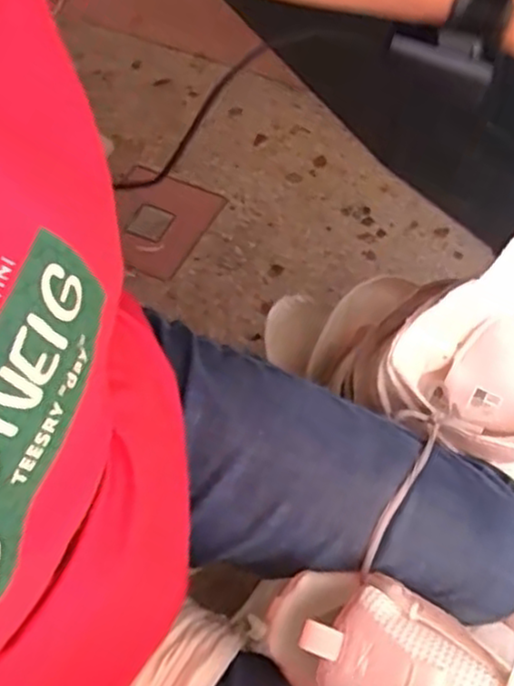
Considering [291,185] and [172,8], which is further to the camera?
[172,8]

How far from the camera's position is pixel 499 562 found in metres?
0.447

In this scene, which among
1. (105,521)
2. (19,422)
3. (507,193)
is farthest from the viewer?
(507,193)

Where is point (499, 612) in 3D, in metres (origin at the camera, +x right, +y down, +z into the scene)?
(0.155, 0.171, 0.458)

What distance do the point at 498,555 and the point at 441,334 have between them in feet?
0.693

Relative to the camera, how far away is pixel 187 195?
1.197 meters

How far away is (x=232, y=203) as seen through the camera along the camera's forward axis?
46.25 inches

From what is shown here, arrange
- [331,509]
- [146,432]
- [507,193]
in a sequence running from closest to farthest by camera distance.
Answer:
[146,432] < [331,509] < [507,193]

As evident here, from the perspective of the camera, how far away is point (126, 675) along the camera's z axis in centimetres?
42.5

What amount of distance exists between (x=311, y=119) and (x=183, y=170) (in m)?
0.246

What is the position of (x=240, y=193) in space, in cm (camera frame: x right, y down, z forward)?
(-2.8, -25.0, 117.8)

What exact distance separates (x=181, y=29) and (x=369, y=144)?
1.509 ft

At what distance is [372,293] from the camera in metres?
0.681

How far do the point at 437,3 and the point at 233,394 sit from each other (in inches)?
11.00

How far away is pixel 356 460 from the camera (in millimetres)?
470

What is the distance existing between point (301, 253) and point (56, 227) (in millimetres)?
849

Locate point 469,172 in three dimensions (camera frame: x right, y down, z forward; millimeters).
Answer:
(302, -242, 967)

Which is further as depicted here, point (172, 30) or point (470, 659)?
point (172, 30)

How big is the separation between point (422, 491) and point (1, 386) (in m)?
0.291

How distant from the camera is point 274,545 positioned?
49.0 centimetres

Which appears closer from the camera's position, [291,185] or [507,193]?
[507,193]

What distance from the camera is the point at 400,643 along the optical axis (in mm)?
418

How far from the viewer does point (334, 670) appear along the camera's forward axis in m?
0.421
